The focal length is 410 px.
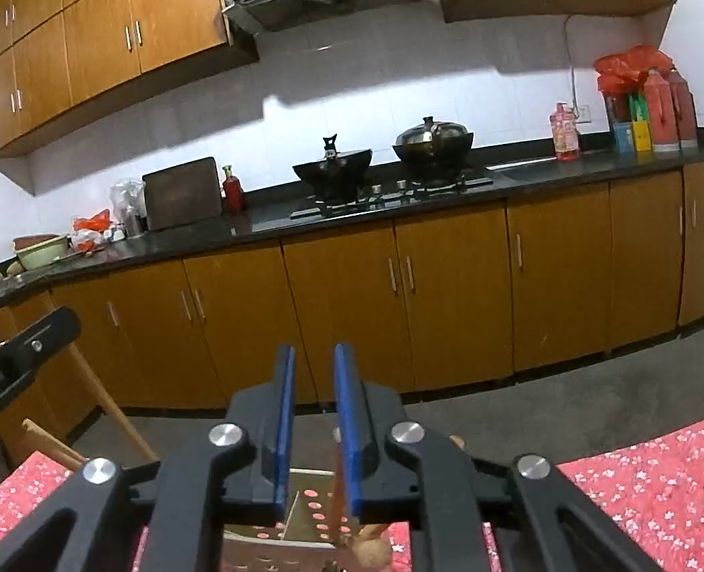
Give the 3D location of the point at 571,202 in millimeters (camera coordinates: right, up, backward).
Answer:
(755, 267, -1241)

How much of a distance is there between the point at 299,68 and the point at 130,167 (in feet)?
3.356

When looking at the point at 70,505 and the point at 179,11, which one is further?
the point at 179,11

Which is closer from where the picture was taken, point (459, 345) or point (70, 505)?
point (70, 505)

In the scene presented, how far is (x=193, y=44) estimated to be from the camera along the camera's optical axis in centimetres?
132.4

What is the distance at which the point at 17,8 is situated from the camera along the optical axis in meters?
1.234

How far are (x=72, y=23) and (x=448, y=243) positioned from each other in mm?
1915

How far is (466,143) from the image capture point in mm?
1422

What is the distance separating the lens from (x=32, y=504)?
378mm

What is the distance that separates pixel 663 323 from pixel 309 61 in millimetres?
1936

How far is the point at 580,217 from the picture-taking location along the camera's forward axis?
125.2cm

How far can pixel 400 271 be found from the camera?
1.356m

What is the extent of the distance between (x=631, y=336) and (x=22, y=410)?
97.78 inches

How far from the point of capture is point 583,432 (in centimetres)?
114.0

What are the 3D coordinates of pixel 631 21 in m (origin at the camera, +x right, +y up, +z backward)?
(1.507, 1.309, -1.433)

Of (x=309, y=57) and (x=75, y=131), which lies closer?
(x=309, y=57)

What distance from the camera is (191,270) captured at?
140.7 cm
